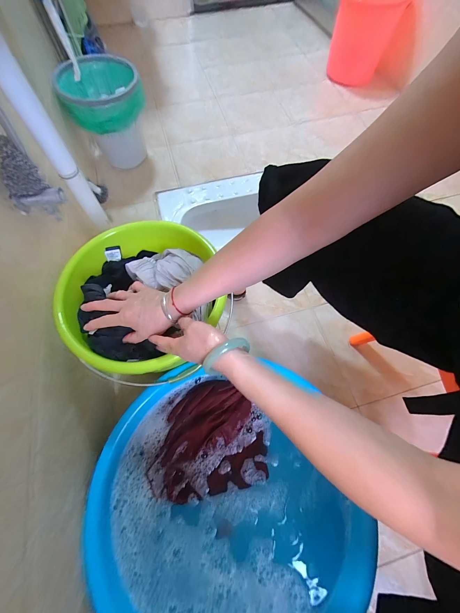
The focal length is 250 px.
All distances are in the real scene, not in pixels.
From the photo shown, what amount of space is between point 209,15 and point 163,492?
2.22m

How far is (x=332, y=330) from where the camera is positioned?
732 millimetres

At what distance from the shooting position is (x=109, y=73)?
0.85 meters

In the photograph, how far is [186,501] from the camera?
1.521 ft

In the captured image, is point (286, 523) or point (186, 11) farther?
point (186, 11)

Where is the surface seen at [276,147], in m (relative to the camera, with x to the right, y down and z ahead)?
(0.201, -0.692, 1.077)

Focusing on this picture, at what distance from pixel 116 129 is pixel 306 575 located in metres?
1.23

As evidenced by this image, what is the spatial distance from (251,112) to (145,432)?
1355 millimetres

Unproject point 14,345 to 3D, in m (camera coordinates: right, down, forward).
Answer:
(-0.341, 0.062, 0.393)

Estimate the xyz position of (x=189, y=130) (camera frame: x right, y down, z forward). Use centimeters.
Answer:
(-17.8, -76.8, 107.9)

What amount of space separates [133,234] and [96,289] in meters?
0.15

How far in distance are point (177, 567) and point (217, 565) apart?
7.0 cm

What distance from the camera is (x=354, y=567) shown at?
0.41 m

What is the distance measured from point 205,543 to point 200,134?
53.05 inches

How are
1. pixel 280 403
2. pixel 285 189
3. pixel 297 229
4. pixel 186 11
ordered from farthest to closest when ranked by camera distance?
pixel 186 11
pixel 285 189
pixel 297 229
pixel 280 403

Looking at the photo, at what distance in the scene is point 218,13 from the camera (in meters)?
1.40

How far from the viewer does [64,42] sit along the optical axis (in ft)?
2.13

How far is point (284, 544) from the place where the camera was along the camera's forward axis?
1.437 feet

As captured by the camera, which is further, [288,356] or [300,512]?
[288,356]

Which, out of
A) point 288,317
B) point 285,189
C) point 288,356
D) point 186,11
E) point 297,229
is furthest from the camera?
point 186,11

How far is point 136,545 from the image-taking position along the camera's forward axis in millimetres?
436

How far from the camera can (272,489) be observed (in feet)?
1.54
